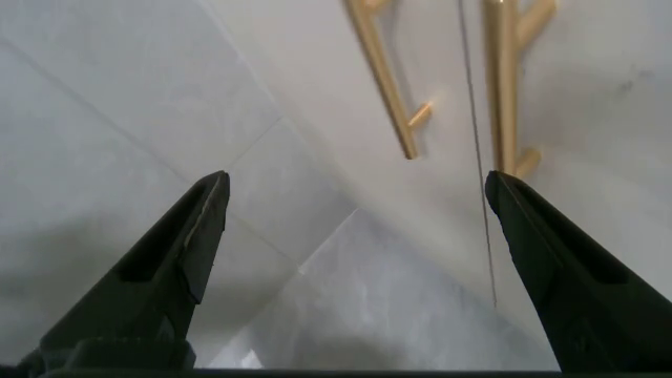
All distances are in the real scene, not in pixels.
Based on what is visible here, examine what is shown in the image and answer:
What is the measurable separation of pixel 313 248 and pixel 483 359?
453 millimetres

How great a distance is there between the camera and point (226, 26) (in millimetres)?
487

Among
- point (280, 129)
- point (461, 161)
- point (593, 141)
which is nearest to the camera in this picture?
point (593, 141)

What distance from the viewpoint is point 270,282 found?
0.867 m

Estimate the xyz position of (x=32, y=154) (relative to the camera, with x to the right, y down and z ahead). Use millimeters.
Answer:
(-393, -45, 448)

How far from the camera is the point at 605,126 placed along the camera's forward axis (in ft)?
0.464

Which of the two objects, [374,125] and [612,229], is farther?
[374,125]

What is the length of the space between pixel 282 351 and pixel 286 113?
554 millimetres

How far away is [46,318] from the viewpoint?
1.879ft

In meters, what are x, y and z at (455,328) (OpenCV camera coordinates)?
(0.242, 0.277, 0.684)

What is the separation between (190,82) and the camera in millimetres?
524

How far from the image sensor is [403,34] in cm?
20.2

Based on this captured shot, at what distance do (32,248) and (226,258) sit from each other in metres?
0.324

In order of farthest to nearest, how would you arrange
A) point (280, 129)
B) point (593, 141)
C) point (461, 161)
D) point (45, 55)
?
point (280, 129) > point (45, 55) > point (461, 161) > point (593, 141)

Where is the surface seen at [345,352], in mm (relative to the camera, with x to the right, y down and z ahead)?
(27, 356, 749)

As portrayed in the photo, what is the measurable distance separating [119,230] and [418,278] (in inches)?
23.35

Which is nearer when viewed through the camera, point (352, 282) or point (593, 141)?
point (593, 141)

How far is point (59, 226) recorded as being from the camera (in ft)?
1.675

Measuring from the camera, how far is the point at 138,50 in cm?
46.2

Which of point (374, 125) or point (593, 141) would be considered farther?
point (374, 125)

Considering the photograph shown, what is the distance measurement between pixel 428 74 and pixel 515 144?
0.076 meters

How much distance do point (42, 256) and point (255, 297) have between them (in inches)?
17.88

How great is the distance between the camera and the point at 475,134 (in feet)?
0.752
